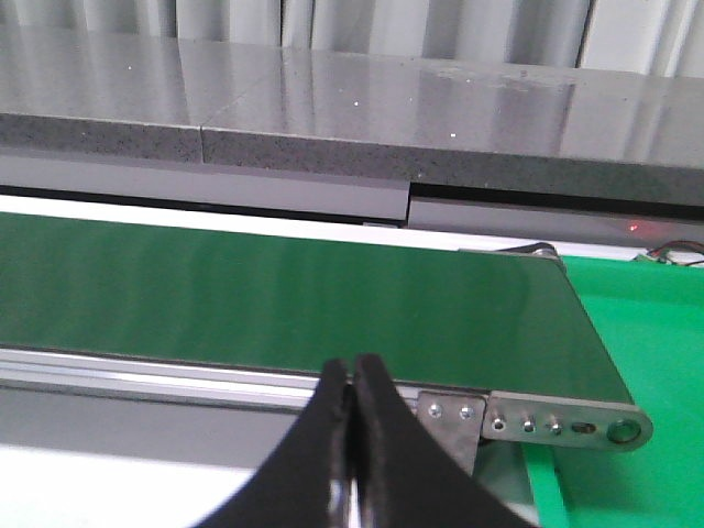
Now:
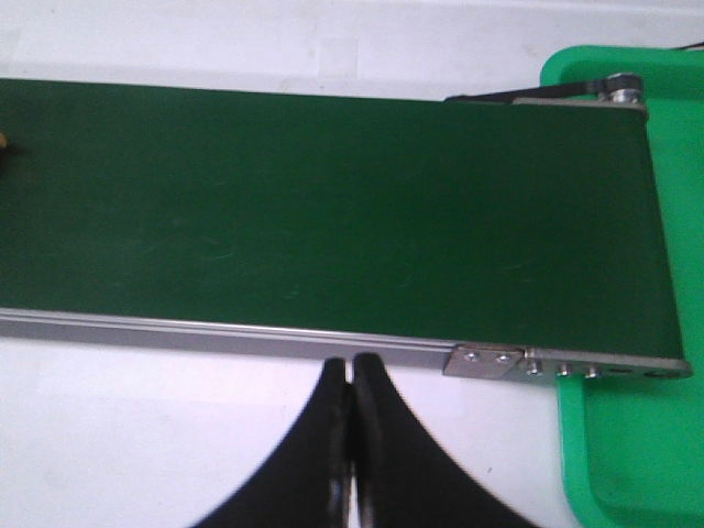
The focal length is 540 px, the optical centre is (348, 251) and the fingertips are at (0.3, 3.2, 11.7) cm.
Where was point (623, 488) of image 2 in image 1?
out of view
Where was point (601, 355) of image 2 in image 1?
[559, 398]
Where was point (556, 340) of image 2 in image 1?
[514, 387]
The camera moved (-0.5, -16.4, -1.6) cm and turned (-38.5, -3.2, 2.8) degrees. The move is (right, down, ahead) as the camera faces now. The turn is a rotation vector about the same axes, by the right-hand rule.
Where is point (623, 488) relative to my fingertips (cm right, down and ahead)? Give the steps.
Match in image 1: out of view, so can't triangulate
Estimated depth ~ 30.3 cm
Right of the camera ~ 15.2 cm
Down from the camera ~ 13.2 cm
From the fingertips = (right, down, depth) - fingertips = (15.2, 13.2, 30.3) - (0.3, 3.2, 11.7) = (14.9, 10.0, 18.6) cm
If I closed now, would that point be between the fingertips? no
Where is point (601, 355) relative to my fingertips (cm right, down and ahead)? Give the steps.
Match in image 1: (559, 398)
Lens distortion: small
Without the rotation = (559, 398) rotated by (38.5, 3.2, -2.8) degrees = (607, 5)
Shift in y = 5 - 355 = -350 px
Pixels from centre = 5 - 251 = -246 px
Depth = (focal length * move down - pixels from centre * move ahead) / shift = (540 * (-16.4) - (-246) * (-1.6)) / (-350) = (-8856 - 393.6) / (-350) = -9249.6 / (-350) = 26.4 cm
Right of the camera ~ 12.2 cm
Down from the camera ~ 5.1 cm
From the fingertips = (right, down, depth) - fingertips = (12.2, 5.1, 26.4) - (0.3, 3.2, 11.7) = (11.9, 1.9, 14.7) cm
If I closed now, would that point be between the fingertips? no
